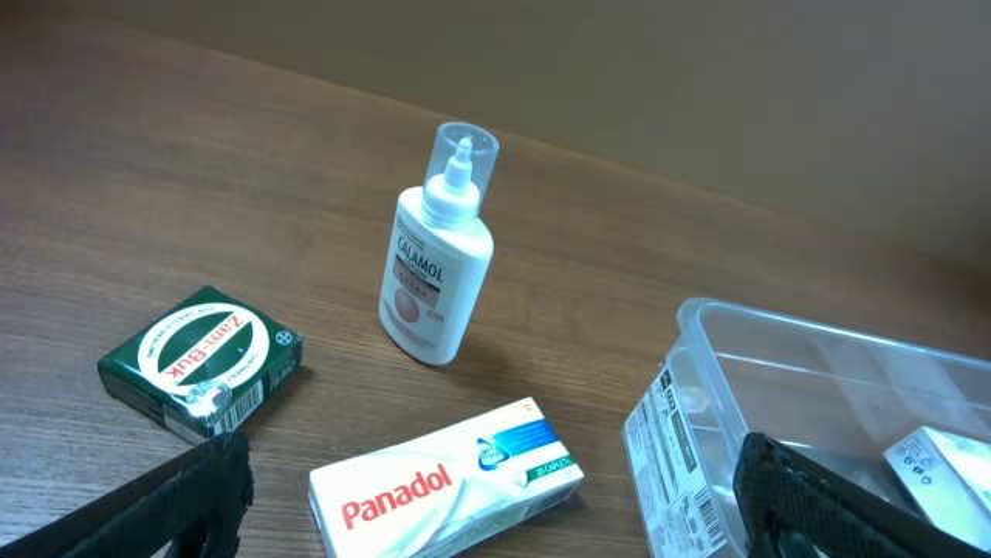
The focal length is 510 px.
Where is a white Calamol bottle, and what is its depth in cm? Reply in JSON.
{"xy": [442, 247], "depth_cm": 24.9}
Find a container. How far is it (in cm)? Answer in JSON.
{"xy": [816, 385], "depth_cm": 27.7}
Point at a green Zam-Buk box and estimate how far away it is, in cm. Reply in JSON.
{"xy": [197, 371], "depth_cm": 23.0}
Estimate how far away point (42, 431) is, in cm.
21.6
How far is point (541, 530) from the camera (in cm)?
24.8
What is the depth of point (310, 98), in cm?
52.6
